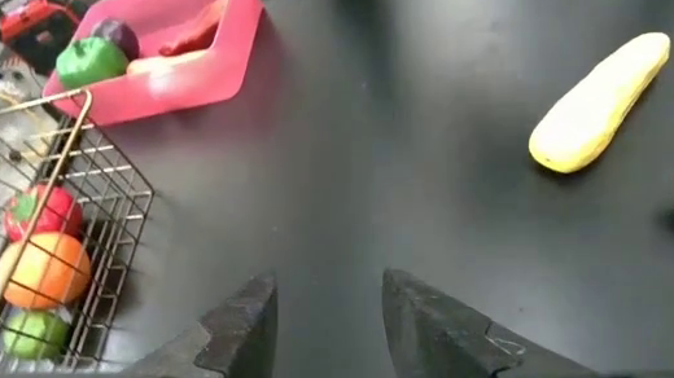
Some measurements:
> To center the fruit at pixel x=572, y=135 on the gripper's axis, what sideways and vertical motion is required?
right 16.4 centimetres, up 1.2 centimetres
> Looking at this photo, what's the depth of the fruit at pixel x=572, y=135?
26.1 centimetres
